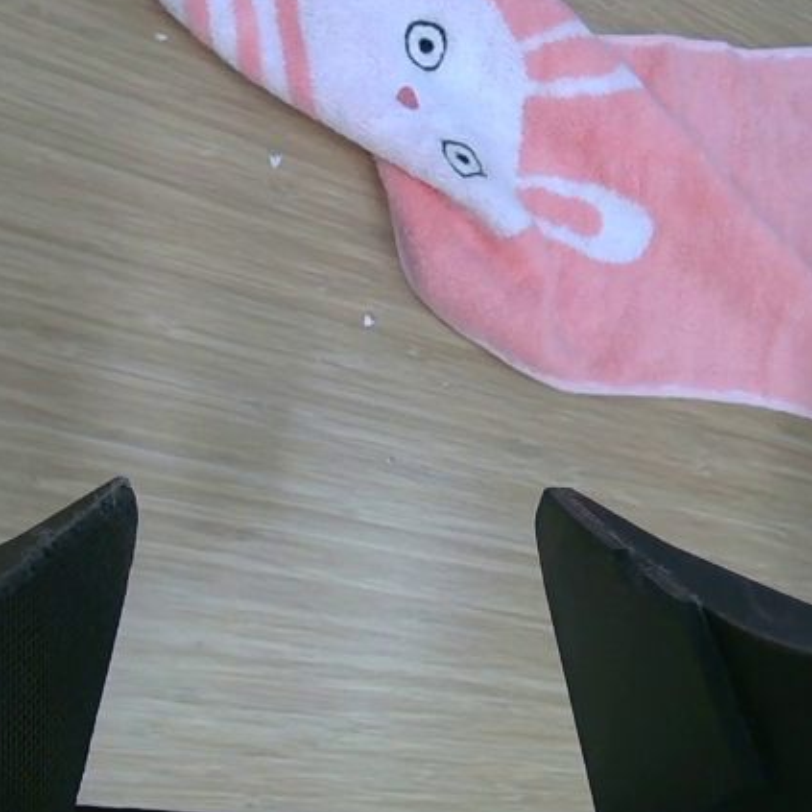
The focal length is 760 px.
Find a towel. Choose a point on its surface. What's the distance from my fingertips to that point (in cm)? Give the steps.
Where the fingertips would meet: pixel (343, 507), depth: about 14.9 cm
Towel: pixel (638, 214), depth: about 36.4 cm
Forward = object depth - fingertip depth = 36.4 - 14.9 = 21.5 cm
Right of the fingertips: about 13.8 cm
Down from the fingertips: about -11.6 cm
Distance = sqrt(forward^2 + right^2 + down^2) = sqrt(21.5^2 + 13.8^2 + (-11.6)^2) = 28.1 cm
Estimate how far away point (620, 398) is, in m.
0.367
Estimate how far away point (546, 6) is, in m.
0.321
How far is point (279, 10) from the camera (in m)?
0.286
